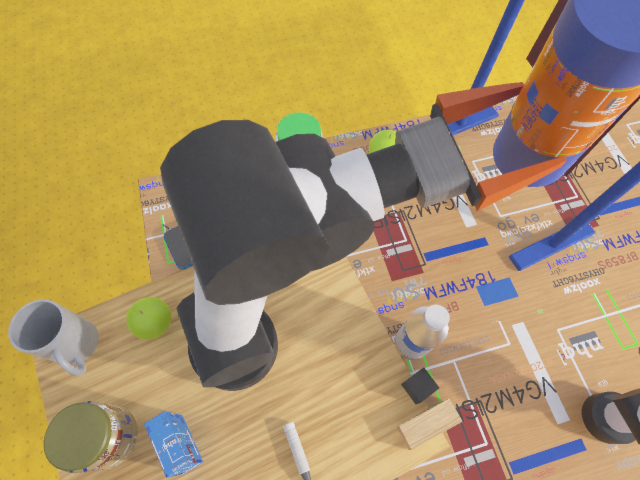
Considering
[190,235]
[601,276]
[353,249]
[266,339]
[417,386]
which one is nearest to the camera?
[190,235]

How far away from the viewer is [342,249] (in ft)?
1.537

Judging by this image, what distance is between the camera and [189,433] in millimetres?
626

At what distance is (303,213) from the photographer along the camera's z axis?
0.320 m

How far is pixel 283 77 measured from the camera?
200.1cm

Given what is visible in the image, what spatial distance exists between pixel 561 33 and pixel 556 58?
2.0cm

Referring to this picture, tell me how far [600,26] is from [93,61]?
2211mm

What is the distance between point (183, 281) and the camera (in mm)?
729

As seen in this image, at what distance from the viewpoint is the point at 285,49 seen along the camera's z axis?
2073 mm

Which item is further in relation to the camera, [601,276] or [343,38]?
[343,38]

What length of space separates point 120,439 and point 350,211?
431 mm

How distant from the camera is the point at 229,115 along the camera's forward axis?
6.259 feet

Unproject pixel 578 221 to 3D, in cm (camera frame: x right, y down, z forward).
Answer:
(39.1, -2.8, 67.3)

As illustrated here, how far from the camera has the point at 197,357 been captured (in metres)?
0.561

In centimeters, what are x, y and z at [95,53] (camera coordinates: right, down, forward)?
(-103.3, -85.8, 204.7)

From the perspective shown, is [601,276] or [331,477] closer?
[331,477]

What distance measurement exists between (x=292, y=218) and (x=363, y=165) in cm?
15.2

